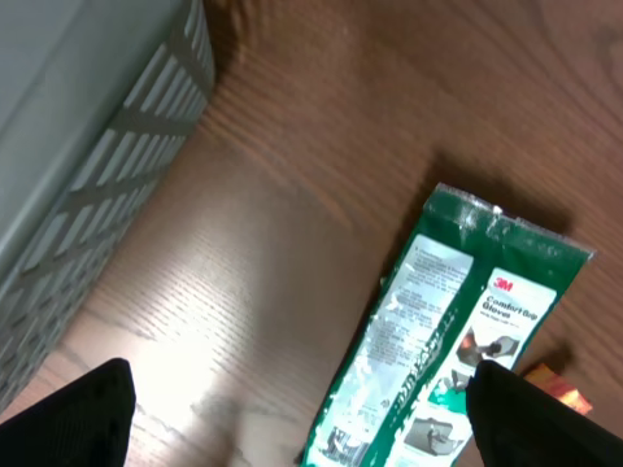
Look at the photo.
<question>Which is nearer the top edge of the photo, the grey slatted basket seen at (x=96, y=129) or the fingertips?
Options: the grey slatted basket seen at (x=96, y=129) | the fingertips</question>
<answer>the grey slatted basket seen at (x=96, y=129)</answer>
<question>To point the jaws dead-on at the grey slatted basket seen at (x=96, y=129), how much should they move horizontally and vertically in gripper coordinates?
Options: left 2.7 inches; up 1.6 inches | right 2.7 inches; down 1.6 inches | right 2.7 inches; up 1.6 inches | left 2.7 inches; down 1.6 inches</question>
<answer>left 2.7 inches; up 1.6 inches</answer>
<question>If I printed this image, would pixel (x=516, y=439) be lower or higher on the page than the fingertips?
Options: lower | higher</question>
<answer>lower</answer>
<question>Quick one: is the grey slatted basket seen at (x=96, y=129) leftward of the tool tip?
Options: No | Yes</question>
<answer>Yes</answer>
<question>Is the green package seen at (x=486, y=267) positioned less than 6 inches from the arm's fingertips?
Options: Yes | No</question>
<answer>No</answer>
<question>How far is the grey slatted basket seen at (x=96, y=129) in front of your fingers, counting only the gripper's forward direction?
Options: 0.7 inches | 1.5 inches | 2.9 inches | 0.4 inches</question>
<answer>2.9 inches</answer>
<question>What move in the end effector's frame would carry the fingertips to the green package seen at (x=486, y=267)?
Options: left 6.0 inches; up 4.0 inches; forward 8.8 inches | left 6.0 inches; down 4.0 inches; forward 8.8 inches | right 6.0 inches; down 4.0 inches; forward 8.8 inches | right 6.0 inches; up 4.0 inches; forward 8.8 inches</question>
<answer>right 6.0 inches; down 4.0 inches; forward 8.8 inches</answer>
